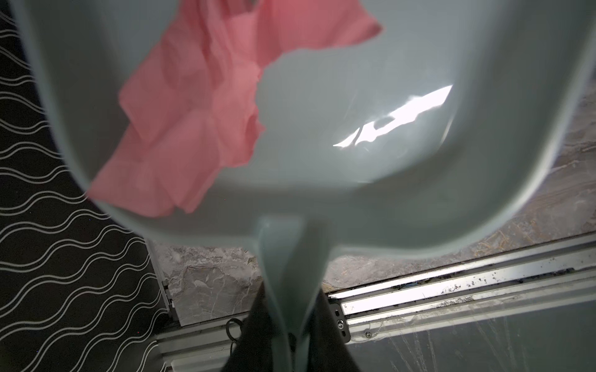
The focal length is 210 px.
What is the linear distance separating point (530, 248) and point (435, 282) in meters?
0.143

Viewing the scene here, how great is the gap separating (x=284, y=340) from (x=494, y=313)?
43.4 centimetres

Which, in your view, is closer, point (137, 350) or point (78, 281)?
point (78, 281)

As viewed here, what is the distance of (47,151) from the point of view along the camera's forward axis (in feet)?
1.218

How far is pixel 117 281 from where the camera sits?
412mm

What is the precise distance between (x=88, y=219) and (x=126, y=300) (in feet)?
0.549

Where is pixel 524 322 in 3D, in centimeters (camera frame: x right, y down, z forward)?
(35.3, 20.9, 31.8)

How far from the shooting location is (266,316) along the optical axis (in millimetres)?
76

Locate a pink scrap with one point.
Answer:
(193, 112)

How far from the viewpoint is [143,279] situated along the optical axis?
46.2 cm

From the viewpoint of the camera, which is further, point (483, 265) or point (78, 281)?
point (78, 281)

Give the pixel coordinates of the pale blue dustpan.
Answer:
[354,129]

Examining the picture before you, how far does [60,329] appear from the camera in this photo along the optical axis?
32.0 centimetres

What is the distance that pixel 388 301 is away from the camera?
0.356 metres

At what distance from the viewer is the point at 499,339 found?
326mm

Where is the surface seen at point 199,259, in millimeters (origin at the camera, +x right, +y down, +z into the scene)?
(-189, 156, 419)

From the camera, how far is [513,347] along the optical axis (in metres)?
0.323

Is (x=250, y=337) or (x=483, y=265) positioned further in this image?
(x=483, y=265)

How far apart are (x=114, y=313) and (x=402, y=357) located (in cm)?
52.7
